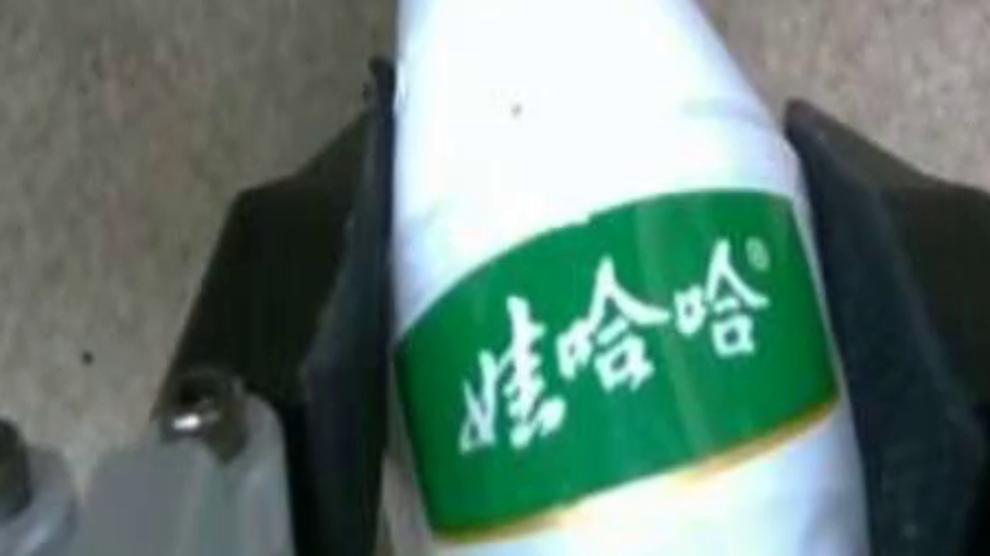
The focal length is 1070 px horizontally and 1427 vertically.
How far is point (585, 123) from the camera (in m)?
0.105
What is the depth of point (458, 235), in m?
0.104
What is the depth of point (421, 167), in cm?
11.0
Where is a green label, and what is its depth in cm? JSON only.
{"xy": [638, 344], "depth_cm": 9.6}
